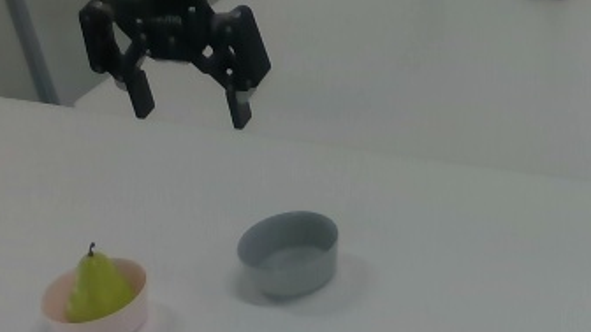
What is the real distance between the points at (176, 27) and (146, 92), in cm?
9.9
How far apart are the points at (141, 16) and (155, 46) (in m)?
0.052
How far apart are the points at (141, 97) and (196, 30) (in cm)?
10.6
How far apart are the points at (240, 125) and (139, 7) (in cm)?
13.1
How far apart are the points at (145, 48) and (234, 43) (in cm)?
7.9
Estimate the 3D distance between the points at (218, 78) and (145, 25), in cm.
7.0
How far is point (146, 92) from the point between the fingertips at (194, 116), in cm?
4.7
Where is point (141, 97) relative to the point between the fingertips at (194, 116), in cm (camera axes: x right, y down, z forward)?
-4.5, -1.6, 0.0
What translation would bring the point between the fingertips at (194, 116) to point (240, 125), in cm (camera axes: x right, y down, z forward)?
4.2, 0.9, -2.5
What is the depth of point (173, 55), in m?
0.849
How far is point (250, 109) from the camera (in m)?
0.879
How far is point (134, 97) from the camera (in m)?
0.894
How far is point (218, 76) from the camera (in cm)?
84.7
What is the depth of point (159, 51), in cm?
85.2
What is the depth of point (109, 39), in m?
0.876
